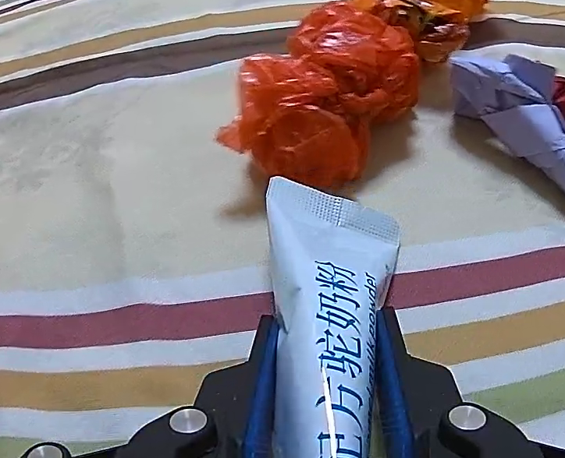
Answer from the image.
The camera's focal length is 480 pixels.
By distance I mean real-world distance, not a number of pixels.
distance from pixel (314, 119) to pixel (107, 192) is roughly 3.2 in
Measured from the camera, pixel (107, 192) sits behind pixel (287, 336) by 2.6 in.
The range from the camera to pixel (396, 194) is 6.3 in.
